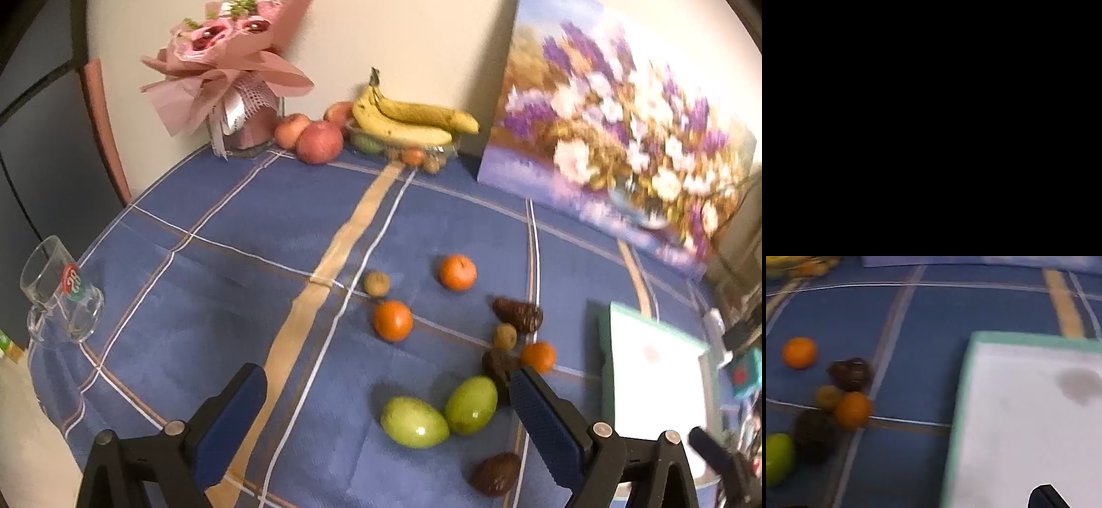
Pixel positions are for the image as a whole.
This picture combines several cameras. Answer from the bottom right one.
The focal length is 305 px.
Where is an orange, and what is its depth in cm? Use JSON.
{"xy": [854, 409], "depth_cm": 25.7}
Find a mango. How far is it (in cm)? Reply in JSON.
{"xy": [770, 459], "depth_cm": 23.6}
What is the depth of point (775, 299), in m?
0.474
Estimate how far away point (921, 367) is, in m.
0.311
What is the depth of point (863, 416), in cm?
25.9
